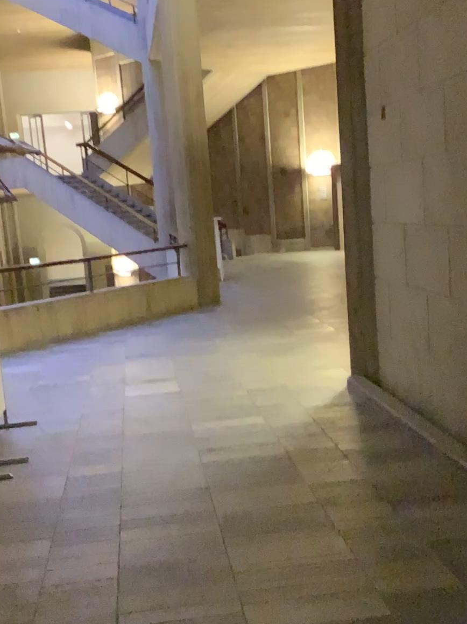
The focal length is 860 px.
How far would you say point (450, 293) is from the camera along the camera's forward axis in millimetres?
4714

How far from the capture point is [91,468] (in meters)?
4.87

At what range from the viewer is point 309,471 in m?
4.51

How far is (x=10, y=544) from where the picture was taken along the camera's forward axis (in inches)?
150

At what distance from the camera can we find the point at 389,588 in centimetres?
311

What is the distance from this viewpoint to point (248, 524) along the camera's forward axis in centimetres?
386

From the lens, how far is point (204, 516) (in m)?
4.00
